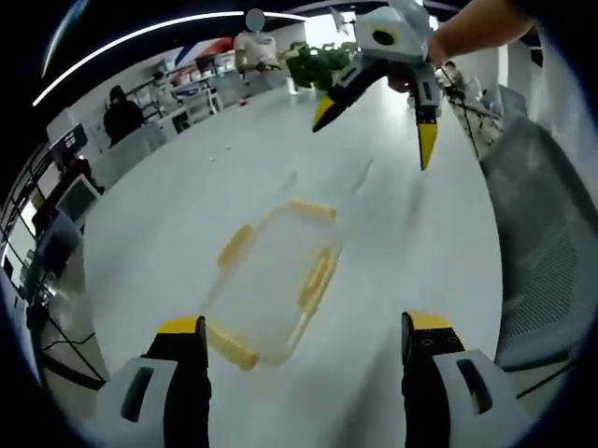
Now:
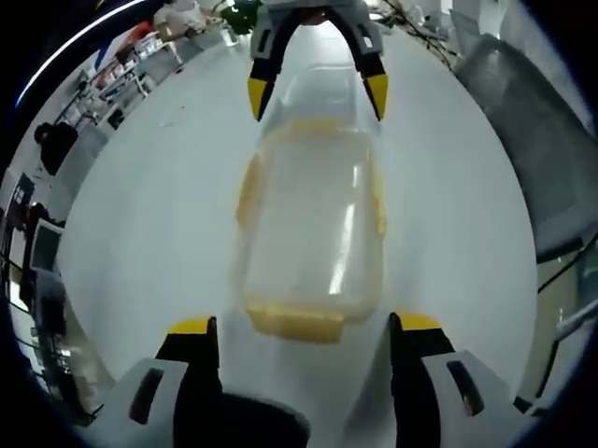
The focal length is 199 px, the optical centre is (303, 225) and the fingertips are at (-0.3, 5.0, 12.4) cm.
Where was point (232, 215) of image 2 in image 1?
[215, 259]
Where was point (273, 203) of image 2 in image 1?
[252, 259]
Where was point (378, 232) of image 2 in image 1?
[305, 309]
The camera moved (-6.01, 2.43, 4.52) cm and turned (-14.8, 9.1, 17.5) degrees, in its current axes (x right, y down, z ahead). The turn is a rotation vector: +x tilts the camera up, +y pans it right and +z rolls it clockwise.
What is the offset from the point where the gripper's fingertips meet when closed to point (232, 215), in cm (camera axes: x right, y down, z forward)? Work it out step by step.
Match in image 1: (215, 259)
Lens distortion: too large to triangulate
Depth ≈ 17.2 cm
Right of the camera ≈ -6.5 cm
Down from the camera ≈ -0.9 cm
Offset = (right, down, depth) - fingertips = (-6.5, -0.9, 17.2) - (-0.3, 5.0, 12.4) = (-6.2, -5.9, 4.8) cm
Would closing now pinch that exact spot? no
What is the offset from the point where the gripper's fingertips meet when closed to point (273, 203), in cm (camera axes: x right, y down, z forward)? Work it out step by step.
Match in image 1: (252, 259)
Lens distortion: small
Without the rotation = (252, 259) rotated by (14.8, -9.1, -17.5) degrees = (224, 227)
Shift in x = 224 - 273 = -49 px
Pixels from centre = 224 - 303 = -79 px
Depth = (focal length · move right - pixels from centre · move ahead) / shift = (199 · (-6.01) - (-79) · 4.52) / (-49) = (-1195.99 - (-357.08)) / (-49) = -838.91 / (-49) = 17.1 cm
Right of the camera = (x - centre x) · depth / focal length = (273 - 303) · 17.1 / 199 = -2.6 cm
Down from the camera = (y - centre y) · depth / focal length = (203 - 225) · 17.1 / 199 = -1.9 cm
Offset = (right, down, depth) - fingertips = (-2.6, -1.9, 17.1) - (-0.3, 5.0, 12.4) = (-2.3, -6.9, 4.7) cm
Would closing now pinch that exact spot? no
